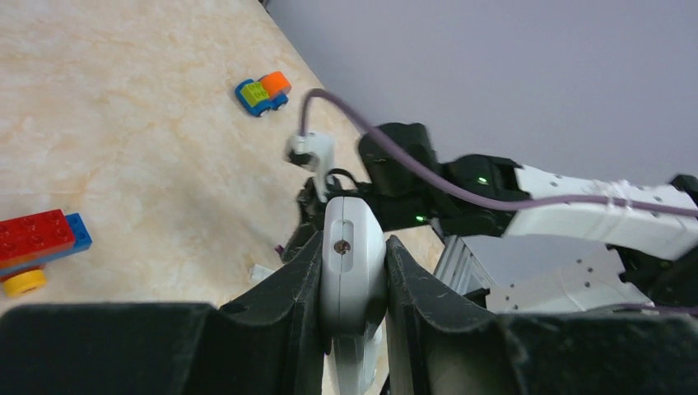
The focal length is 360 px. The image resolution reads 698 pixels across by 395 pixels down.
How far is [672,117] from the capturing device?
23.81 inches

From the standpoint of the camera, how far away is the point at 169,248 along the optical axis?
41.3cm

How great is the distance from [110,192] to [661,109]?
0.84 metres

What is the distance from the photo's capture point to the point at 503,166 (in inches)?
14.64

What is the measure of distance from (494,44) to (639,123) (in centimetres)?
29.3

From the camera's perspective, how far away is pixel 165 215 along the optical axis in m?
0.43

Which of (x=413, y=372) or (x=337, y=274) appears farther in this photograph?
(x=337, y=274)

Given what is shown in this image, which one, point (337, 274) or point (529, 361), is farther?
point (337, 274)

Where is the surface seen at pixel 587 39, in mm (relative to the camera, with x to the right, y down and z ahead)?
(399, -272, 604)

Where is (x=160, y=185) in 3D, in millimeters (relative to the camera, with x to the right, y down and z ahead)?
(-242, -15, 439)

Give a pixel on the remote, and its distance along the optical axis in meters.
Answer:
(354, 256), 0.109 meters

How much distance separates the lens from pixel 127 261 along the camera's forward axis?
378 millimetres

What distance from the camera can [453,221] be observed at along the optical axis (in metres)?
0.36

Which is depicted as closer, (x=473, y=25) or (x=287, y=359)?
(x=287, y=359)

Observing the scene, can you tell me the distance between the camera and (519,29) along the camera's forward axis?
0.64m

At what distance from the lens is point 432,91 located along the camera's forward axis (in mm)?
757

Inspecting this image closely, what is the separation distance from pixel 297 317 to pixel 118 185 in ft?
1.40

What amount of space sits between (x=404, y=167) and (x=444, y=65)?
47.6 centimetres
